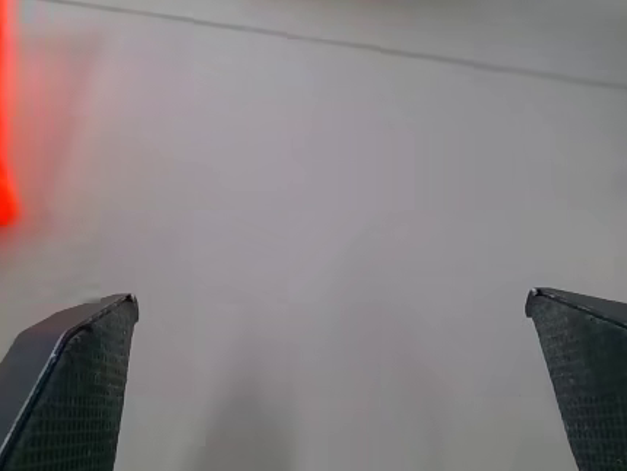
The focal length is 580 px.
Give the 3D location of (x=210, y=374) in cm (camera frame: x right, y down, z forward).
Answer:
(-2.5, 3.3, 13.6)

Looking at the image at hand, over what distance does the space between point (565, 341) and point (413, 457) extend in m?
0.05

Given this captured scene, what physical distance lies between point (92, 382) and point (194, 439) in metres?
0.05

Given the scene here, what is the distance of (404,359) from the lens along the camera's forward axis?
0.466 feet

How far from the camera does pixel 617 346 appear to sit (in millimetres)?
77

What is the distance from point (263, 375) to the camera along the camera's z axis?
13.7cm

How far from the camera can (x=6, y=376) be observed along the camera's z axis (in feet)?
0.21

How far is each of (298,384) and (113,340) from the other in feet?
0.20

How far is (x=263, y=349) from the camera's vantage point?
0.470 ft

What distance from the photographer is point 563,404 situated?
0.09 meters

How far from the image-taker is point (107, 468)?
0.08 m

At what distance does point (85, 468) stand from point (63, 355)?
1.5cm

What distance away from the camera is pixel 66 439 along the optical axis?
0.07 metres

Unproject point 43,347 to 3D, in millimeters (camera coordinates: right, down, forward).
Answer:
(-33, 14, 69)

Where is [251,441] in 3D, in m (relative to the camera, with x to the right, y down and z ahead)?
(-0.014, 0.045, 0.124)

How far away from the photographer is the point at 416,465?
0.12 metres

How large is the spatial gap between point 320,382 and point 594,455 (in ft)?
0.22
